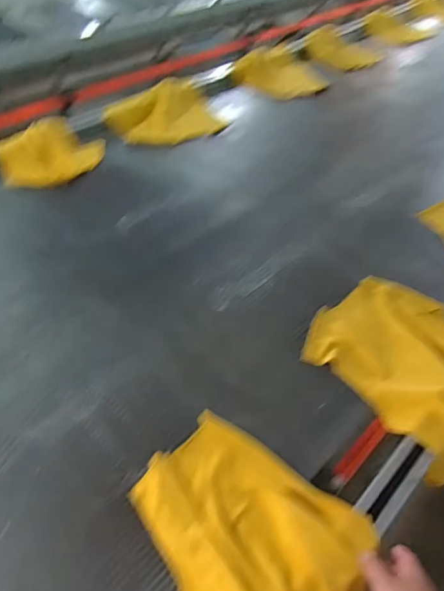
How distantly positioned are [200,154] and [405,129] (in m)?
0.874

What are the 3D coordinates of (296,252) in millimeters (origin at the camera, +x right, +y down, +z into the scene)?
(184, -107, 1119)

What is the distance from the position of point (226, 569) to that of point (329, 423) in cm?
30.6

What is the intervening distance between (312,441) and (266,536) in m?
0.182

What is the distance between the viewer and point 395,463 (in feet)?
2.406

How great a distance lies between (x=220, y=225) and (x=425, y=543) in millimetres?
1314

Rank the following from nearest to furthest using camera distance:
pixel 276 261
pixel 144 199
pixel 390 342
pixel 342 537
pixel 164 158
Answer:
1. pixel 342 537
2. pixel 390 342
3. pixel 276 261
4. pixel 144 199
5. pixel 164 158

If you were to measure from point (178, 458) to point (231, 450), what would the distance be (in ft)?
0.295

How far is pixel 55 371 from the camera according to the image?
0.821 m

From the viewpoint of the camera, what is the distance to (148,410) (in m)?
0.776

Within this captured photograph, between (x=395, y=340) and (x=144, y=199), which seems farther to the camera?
(x=144, y=199)

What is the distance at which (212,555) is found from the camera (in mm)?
616

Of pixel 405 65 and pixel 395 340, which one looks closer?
pixel 395 340

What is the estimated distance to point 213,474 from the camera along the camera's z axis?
71.8 cm

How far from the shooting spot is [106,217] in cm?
114.5

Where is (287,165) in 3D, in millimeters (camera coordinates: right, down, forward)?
(207, -411, 1440)

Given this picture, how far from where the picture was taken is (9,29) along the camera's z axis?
2.204m

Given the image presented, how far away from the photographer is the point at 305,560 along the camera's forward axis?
24.68 inches

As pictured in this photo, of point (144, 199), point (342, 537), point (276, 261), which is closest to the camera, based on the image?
point (342, 537)

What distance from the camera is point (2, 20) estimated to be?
7.177ft

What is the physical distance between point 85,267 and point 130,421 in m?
0.418

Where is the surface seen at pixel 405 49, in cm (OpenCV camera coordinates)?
(83.9, -112.9, 213.6)

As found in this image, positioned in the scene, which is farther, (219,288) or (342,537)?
(219,288)
